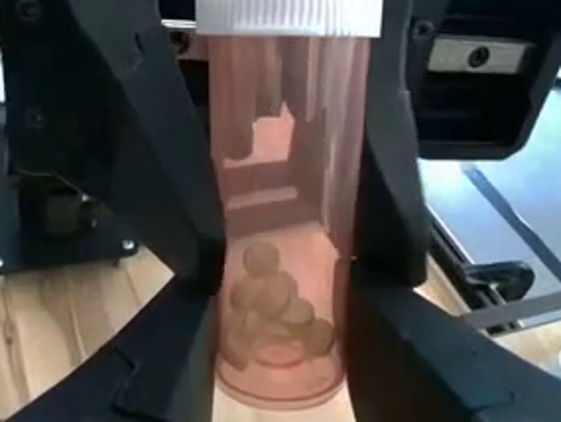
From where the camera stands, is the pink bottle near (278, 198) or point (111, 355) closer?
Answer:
Going with point (111, 355).
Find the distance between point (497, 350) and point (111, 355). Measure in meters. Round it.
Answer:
Approximately 0.04 m.
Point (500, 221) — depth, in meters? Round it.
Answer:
Approximately 2.26 m.
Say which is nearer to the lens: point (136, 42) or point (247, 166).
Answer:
Point (247, 166) sits closer.
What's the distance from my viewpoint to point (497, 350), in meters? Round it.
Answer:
0.08 m.
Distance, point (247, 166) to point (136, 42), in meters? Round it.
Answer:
That's roughly 0.04 m.
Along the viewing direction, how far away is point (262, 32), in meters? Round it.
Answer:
0.08 m, roughly.
